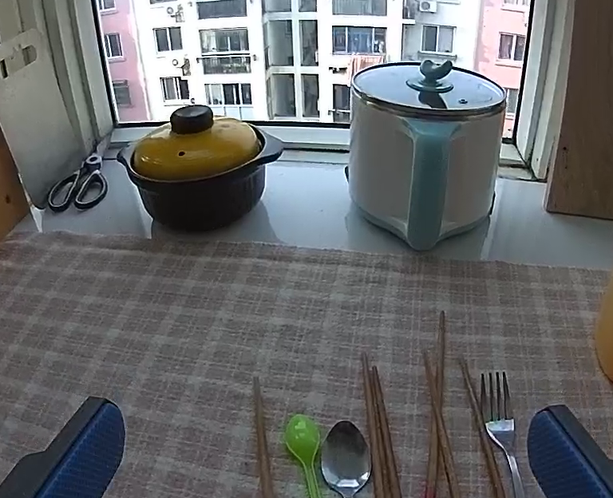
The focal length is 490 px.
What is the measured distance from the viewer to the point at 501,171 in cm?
64.2

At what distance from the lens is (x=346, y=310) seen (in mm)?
436

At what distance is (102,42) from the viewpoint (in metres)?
0.675

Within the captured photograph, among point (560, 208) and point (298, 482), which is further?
point (560, 208)

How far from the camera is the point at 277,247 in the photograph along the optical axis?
20.28 inches

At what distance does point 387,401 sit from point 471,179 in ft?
0.802

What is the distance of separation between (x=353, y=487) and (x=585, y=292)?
310mm

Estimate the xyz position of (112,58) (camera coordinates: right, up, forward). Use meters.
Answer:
(-0.307, 0.302, 0.697)

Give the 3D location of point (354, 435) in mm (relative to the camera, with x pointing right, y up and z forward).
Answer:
(33, -128, 321)

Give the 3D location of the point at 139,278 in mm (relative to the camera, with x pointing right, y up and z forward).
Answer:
(-171, -29, 483)

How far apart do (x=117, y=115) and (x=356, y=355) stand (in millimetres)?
592

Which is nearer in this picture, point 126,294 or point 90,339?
point 90,339

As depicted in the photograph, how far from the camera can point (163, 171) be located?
499 mm

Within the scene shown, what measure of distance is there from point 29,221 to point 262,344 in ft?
1.317

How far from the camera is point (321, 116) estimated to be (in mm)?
709

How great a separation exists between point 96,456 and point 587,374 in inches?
15.50

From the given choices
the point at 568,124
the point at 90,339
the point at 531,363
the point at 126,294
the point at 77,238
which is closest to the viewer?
the point at 531,363

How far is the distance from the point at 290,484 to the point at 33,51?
635mm

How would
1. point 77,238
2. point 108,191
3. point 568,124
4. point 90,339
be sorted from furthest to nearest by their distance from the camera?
point 108,191, point 77,238, point 568,124, point 90,339

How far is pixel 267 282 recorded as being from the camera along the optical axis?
47.1 cm

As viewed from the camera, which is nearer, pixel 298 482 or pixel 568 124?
pixel 298 482

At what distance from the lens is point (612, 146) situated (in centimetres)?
50.2

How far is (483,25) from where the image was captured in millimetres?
583
